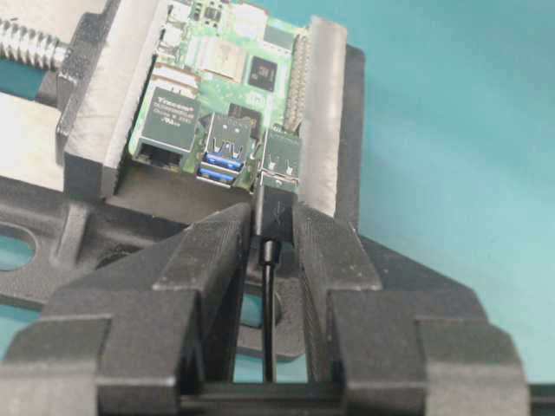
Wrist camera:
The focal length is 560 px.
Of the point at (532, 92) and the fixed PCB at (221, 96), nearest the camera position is the fixed PCB at (221, 96).
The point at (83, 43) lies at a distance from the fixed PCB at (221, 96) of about 5.6 centimetres.
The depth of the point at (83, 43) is 21.4 centimetres.
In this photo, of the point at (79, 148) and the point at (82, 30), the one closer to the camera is the point at (79, 148).
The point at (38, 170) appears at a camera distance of 20.3 centimetres.
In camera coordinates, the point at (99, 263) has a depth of 21.6 centimetres.
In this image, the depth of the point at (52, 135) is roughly 21.1 centimetres.
